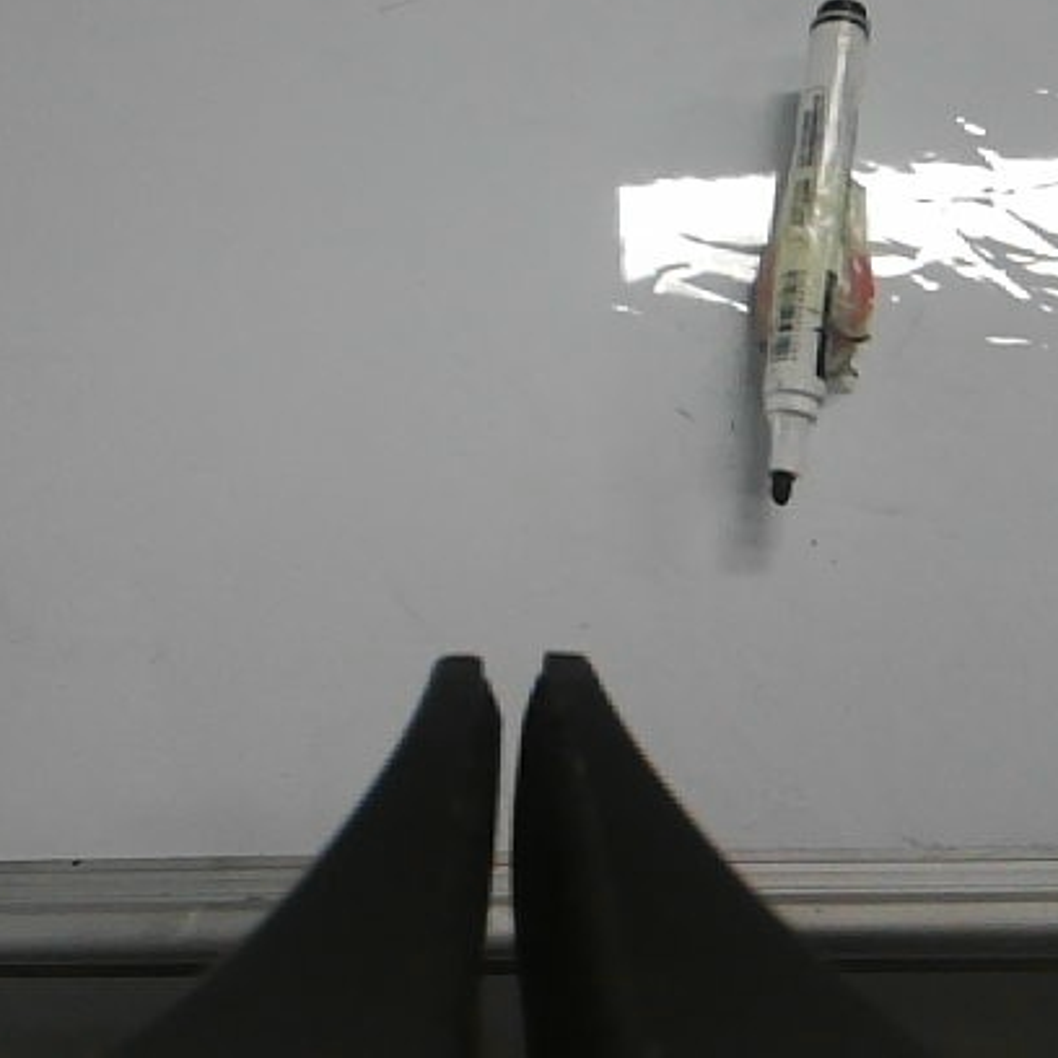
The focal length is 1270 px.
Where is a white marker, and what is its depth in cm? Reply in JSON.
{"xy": [815, 195], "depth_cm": 32.0}
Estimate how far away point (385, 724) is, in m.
0.301
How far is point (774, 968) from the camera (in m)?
0.069
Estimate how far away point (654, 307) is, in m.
0.339
